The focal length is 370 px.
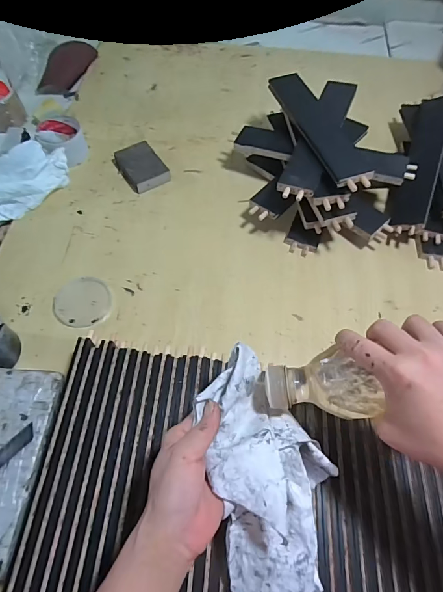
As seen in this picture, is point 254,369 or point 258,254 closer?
point 254,369

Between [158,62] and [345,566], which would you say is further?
[158,62]

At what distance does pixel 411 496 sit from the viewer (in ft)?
1.30

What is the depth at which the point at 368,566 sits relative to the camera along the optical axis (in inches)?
14.36

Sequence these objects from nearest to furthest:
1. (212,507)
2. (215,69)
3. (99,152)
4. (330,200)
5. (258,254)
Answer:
(212,507) < (330,200) < (258,254) < (99,152) < (215,69)

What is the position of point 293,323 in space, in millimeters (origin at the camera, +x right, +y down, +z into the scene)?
(109, 42, 558)

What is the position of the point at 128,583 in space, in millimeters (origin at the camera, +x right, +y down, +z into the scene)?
(-68, 213, 271)

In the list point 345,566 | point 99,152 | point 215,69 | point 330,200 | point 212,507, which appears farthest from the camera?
point 215,69

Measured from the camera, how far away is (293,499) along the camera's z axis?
338 millimetres

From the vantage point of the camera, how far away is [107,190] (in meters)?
0.69

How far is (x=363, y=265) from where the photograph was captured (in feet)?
2.02

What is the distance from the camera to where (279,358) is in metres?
0.53

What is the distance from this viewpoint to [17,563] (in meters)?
0.36

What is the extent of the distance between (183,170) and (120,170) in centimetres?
12.0

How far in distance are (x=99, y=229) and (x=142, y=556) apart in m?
0.51

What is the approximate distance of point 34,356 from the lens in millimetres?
517

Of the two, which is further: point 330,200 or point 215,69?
point 215,69

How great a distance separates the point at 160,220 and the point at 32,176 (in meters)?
0.23

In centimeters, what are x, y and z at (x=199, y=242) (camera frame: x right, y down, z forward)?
(-3.9, -9.2, 63.4)

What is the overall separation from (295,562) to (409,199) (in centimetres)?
55.1

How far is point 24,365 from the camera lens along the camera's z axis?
505 millimetres

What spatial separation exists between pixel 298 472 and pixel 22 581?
284 millimetres

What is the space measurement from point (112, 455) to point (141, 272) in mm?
286
